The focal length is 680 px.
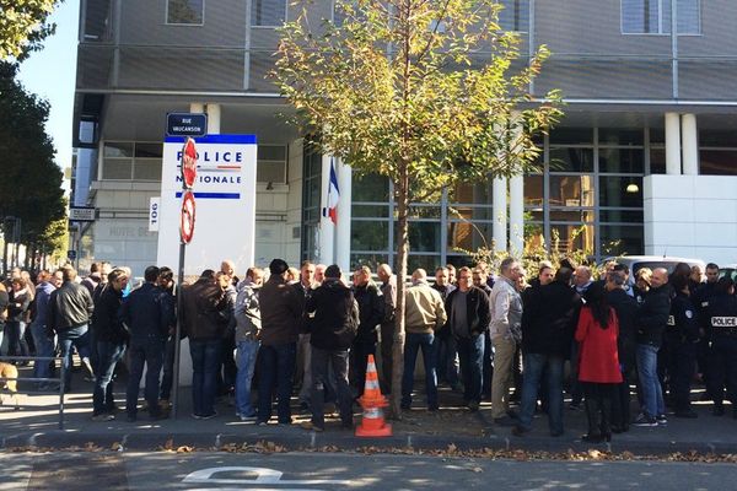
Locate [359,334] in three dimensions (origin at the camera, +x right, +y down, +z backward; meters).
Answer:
(-0.12, 1.15, -8.77)

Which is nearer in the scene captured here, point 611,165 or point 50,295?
point 50,295

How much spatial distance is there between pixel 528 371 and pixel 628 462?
1393mm

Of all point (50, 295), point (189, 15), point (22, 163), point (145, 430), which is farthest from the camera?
point (22, 163)

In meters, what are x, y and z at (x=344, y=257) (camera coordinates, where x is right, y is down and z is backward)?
(-0.72, 0.35, -20.20)

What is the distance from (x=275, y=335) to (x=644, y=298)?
14.8ft

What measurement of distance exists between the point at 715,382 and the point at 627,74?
1325cm

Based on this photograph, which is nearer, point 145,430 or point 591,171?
point 145,430

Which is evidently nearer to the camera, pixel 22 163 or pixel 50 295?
pixel 50 295

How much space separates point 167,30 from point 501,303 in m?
15.5

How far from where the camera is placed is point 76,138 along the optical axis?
29.1 meters

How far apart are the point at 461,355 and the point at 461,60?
3.88 meters

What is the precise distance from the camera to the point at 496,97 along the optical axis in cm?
863

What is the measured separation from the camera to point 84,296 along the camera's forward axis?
9.51 metres

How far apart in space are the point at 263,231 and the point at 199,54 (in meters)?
7.55

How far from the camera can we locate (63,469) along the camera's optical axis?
646 cm

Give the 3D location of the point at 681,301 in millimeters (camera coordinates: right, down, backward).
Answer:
(4008, 717, -8672)

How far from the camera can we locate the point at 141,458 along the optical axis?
6.88 m

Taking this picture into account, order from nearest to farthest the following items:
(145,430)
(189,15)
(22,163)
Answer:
(145,430), (189,15), (22,163)

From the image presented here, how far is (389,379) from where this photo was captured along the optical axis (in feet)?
31.4

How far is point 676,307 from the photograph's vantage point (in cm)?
866

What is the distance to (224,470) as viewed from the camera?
254 inches

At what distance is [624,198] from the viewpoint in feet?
72.7
